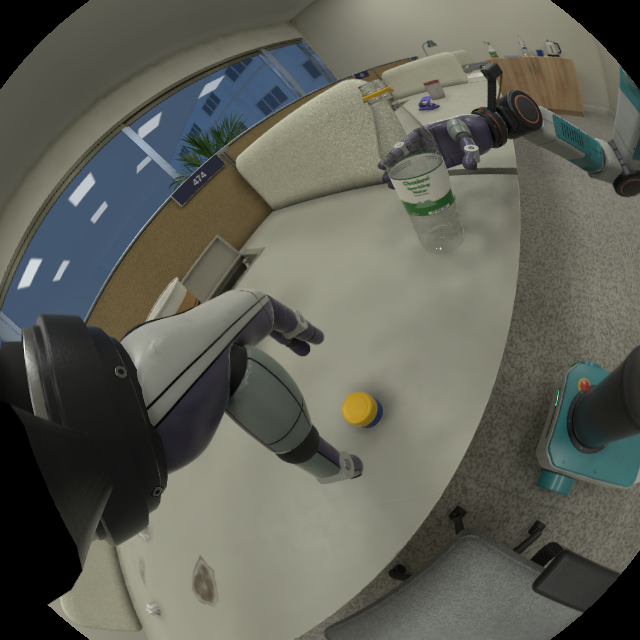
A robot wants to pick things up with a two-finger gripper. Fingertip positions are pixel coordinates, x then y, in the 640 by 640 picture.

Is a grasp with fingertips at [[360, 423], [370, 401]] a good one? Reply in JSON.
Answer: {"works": false, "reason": "too_narrow"}

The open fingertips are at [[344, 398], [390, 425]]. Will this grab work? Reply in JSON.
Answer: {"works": true}

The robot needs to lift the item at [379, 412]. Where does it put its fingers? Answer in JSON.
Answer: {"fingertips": [[352, 435], [378, 388]]}

